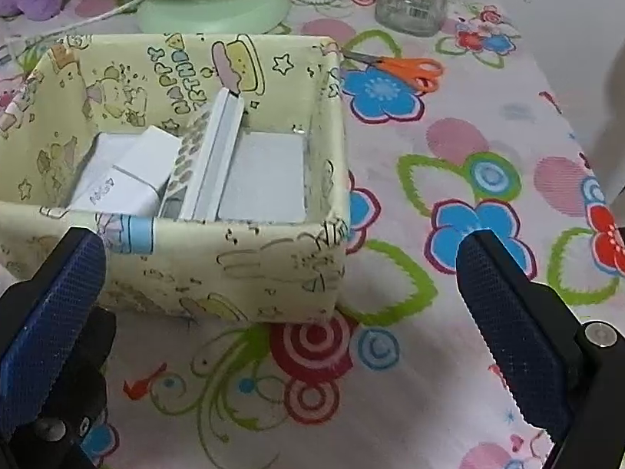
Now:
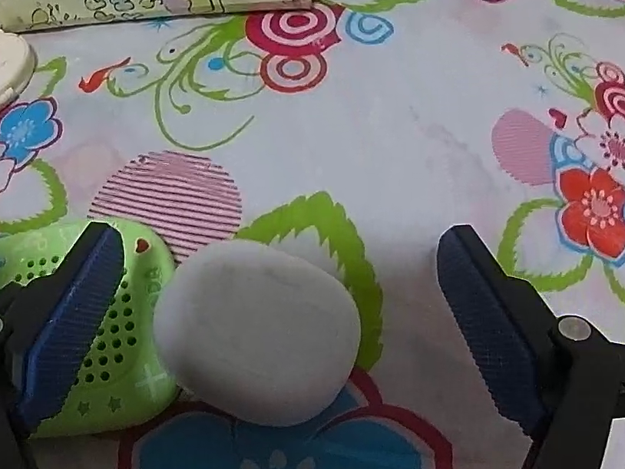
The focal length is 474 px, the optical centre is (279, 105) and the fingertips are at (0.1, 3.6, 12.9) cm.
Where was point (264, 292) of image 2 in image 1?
out of view
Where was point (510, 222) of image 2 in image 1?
out of view
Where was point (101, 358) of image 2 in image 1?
out of view
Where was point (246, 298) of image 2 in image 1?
out of view
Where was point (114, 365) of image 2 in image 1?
out of view
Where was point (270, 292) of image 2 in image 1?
out of view
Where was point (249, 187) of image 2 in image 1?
out of view
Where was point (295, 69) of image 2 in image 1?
[313, 399]
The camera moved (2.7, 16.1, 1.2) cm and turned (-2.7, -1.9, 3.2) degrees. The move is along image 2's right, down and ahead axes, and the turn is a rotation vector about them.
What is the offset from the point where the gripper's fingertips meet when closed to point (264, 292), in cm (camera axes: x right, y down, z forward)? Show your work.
Match in image 1: out of view, so can't triangulate
Depth ≈ 11.2 cm
Right of the camera ≈ -0.4 cm
Down from the camera ≈ 4.7 cm
Offset = (right, down, depth) - fingertips = (-0.4, 4.7, 11.2) - (0.1, 3.6, 12.9) = (-0.5, 1.1, -1.7) cm
If I closed now, would that point be between the fingertips? yes
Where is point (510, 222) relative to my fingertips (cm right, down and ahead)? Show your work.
Match in image 1: out of view, so can't triangulate
Depth ≈ 14.3 cm
Right of the camera ≈ 7.8 cm
Down from the camera ≈ 3.9 cm
Offset = (right, down, depth) - fingertips = (7.8, 3.9, 14.3) - (0.1, 3.6, 12.9) = (7.7, 0.3, 1.4) cm
If I closed now, would that point be between the fingertips? no
